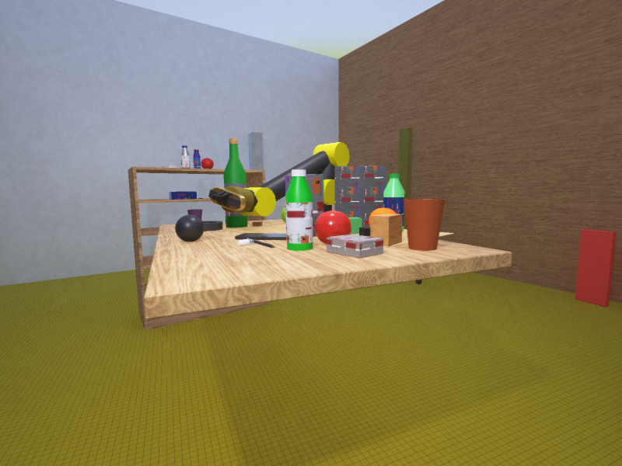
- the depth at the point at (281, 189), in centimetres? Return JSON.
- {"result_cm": 108.4}
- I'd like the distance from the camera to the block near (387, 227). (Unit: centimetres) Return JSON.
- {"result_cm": 70.1}
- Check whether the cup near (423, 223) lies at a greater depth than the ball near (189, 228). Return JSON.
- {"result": false}
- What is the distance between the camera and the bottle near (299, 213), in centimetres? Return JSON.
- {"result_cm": 66.0}
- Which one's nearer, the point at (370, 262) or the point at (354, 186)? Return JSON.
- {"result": "point at (370, 262)"}
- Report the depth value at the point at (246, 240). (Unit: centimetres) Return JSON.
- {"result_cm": 74.1}
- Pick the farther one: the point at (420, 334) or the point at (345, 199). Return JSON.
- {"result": "point at (420, 334)"}
